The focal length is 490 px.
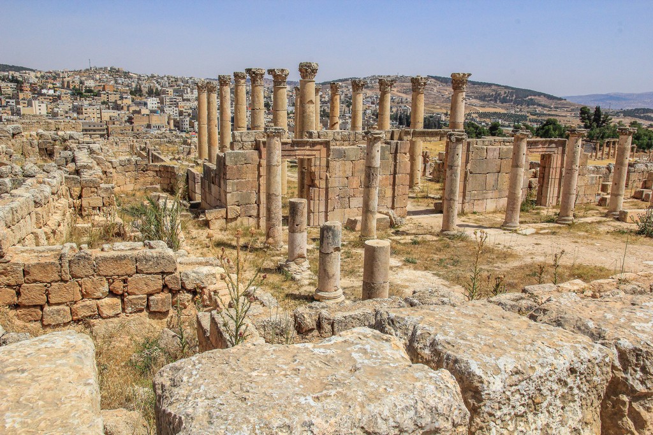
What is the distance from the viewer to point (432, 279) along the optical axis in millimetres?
12984

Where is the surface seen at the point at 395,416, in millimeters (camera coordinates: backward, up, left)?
(-2373, -968, -337)

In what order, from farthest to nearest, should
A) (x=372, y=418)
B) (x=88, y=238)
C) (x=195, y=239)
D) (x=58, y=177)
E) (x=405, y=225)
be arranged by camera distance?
1. (x=405, y=225)
2. (x=195, y=239)
3. (x=58, y=177)
4. (x=88, y=238)
5. (x=372, y=418)

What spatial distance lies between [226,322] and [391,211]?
15.0 m

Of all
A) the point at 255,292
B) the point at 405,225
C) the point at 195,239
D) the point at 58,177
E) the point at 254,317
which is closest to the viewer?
the point at 254,317

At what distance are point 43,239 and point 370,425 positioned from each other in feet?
31.2

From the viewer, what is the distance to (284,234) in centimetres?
1717

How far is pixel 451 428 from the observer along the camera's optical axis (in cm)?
247

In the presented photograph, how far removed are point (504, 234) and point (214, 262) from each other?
12810 millimetres

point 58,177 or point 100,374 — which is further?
point 58,177

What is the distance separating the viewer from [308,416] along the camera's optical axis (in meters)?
2.33

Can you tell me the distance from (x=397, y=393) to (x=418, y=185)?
2590 centimetres

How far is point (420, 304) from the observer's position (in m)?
5.59

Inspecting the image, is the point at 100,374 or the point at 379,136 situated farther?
the point at 379,136

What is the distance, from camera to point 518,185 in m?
19.0

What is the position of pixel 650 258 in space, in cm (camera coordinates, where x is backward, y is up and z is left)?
(-1478, -126, -982)

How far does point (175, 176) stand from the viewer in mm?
23234

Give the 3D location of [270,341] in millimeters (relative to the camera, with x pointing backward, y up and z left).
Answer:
(-5105, -1301, 584)

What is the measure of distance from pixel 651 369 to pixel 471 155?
19.2 meters

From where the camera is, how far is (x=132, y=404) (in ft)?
15.4

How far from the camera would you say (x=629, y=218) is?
20312mm

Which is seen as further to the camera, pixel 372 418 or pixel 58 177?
pixel 58 177

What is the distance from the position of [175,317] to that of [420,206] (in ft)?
56.9
